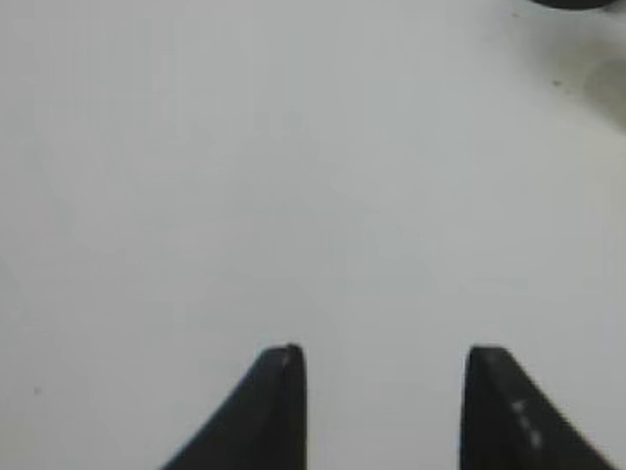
Give me the depth of pixel [9, 391]. Use a full sentence.

The estimated depth of pixel [9, 391] from the camera is 40.0 centimetres.

Give me the depth of pixel [496, 131]. Use a full sentence.

The estimated depth of pixel [496, 131] from the camera is 49.7 centimetres.

Give me the depth of pixel [228, 215]. Use a full sentence.

The estimated depth of pixel [228, 215] from the camera is 46.2 centimetres.

Give me the depth of pixel [542, 354]. Use a full sentence.

The estimated depth of pixel [542, 354] from the camera is 40.2 centimetres.

Give me the depth of pixel [575, 381]. Use a full sentence.

The estimated depth of pixel [575, 381] from the camera is 39.2 centimetres.

Give me the depth of pixel [457, 357]. Use a full sentence.

The estimated depth of pixel [457, 357] from the camera is 40.1 centimetres.

Check whether the distance from the camera to pixel [573, 328] exceeds 29 centimetres. Yes or no?

yes

Distance, pixel [573, 328] to pixel [9, 391]? Use a full sentence.

Pixel [9, 391] lies at a distance from pixel [573, 328] of about 26.6 centimetres.

